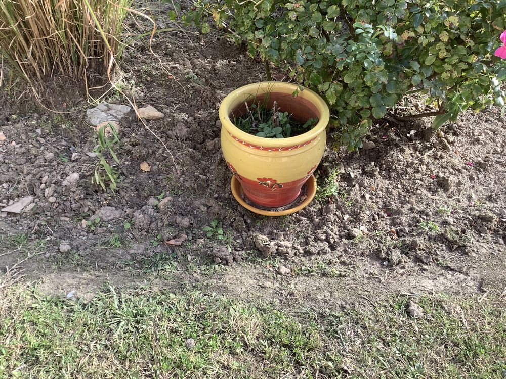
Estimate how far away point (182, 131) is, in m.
2.092
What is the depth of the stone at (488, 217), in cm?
157.8
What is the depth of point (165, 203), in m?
1.622
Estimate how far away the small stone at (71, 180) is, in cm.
174.3
